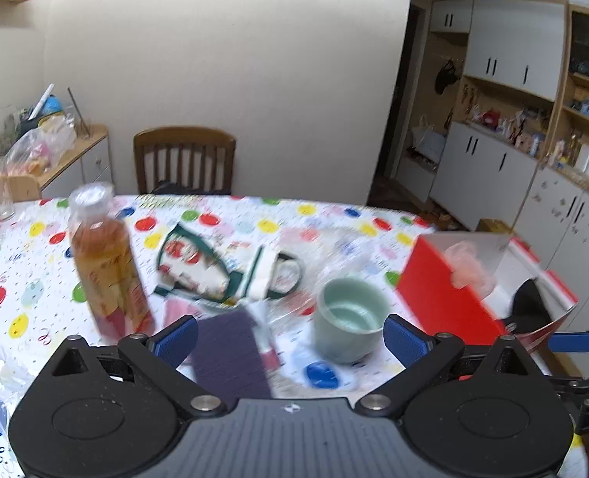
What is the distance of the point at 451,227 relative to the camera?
239.1cm

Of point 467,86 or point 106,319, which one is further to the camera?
point 467,86

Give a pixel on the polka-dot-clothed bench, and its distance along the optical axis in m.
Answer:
[232, 223], 0.549 m

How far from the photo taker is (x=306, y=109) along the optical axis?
1.190m

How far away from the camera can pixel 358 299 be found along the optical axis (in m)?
0.349

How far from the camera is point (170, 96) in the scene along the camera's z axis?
1.011 metres

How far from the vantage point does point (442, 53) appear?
7.721 ft

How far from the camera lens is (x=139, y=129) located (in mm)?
1044

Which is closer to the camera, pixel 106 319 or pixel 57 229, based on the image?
pixel 106 319

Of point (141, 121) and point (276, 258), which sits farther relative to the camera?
point (141, 121)

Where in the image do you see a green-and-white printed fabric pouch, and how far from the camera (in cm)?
[225, 269], 36.9 cm

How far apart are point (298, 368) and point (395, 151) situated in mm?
3188

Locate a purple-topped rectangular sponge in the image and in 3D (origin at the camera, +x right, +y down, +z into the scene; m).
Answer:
(228,358), at (-0.061, 0.111, 0.248)

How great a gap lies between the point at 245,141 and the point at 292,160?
0.787 ft

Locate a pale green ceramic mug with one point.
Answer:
[348, 319]

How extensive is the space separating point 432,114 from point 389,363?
10.469 feet

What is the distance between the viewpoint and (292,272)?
40.6 centimetres

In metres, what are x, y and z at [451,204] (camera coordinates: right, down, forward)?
(1.403, -0.316, 2.316)

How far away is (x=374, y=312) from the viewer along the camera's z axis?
335mm

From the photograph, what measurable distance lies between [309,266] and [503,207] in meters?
2.051

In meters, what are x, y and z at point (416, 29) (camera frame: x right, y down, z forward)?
(1.322, -2.281, 2.313)
